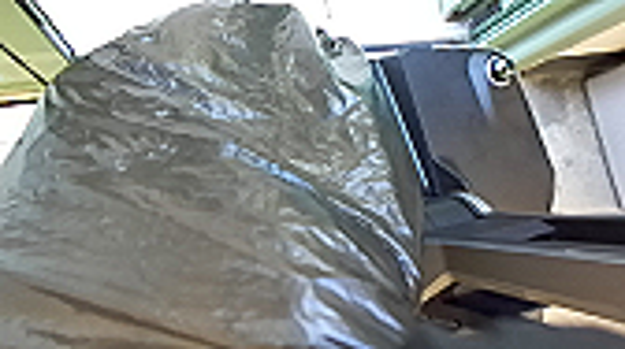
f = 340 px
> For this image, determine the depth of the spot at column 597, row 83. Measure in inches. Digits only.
41.3
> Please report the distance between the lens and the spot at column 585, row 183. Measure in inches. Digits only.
41.0
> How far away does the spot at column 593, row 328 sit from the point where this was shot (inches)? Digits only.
3.9
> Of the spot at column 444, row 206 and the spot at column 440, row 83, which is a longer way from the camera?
spot at column 440, row 83
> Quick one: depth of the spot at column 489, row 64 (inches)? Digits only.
22.8
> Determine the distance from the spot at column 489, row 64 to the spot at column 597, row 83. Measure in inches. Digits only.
29.7
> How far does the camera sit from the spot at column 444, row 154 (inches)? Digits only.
20.6
